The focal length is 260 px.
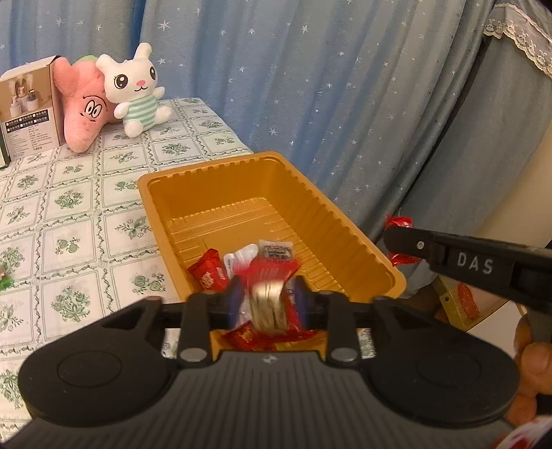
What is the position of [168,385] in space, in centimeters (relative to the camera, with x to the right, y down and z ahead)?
(-2.4, 3.9, 4.8)

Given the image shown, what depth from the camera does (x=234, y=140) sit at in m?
0.507

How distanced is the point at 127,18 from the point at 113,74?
0.236m

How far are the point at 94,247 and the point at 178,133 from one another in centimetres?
31.6

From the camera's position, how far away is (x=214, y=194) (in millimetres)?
355

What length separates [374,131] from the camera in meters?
0.968

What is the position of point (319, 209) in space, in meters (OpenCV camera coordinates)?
(0.065, -0.011, 0.332)

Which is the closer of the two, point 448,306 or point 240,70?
point 240,70

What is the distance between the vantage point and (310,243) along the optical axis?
0.348m

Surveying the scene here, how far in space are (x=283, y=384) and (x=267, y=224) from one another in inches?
12.60

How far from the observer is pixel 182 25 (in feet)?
1.640

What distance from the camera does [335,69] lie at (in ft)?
2.512

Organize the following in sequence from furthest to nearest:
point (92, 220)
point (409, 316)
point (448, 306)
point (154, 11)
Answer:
1. point (448, 306)
2. point (154, 11)
3. point (92, 220)
4. point (409, 316)

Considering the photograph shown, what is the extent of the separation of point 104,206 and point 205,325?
1.081 ft

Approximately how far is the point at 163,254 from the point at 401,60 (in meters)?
1.024

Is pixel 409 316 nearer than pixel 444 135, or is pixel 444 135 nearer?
pixel 409 316

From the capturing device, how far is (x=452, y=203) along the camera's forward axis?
34.23 inches

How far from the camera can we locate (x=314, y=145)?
1.018 meters

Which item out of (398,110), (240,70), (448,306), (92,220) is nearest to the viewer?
(92,220)

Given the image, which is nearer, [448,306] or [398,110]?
[398,110]

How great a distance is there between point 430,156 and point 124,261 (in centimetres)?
121.1

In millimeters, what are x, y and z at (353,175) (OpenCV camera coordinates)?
(380, -193, 1114)

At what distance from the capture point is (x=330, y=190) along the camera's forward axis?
120.5cm
